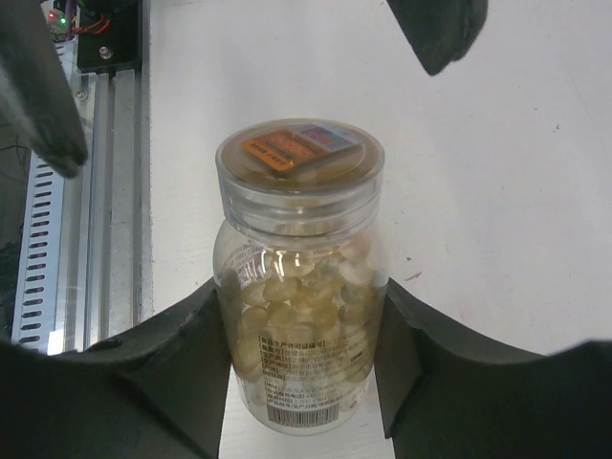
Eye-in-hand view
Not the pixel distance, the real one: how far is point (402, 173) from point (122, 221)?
27.4 cm.
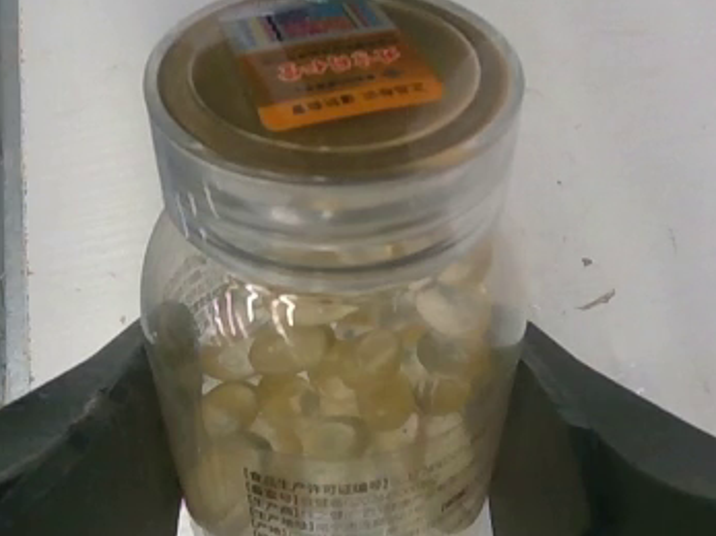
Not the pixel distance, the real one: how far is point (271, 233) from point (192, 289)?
1.9 cm.
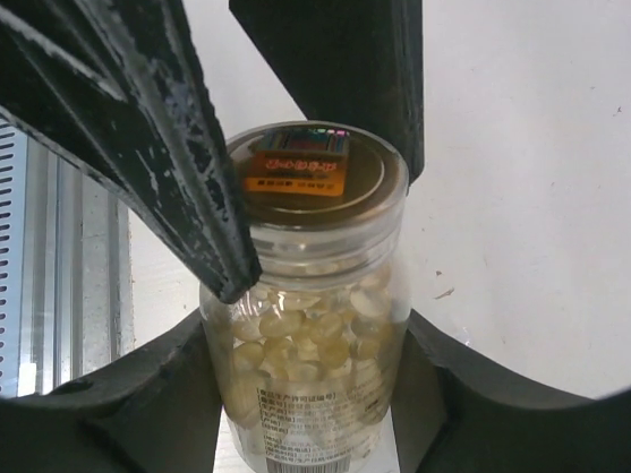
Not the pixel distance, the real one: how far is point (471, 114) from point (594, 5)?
16.2 cm.
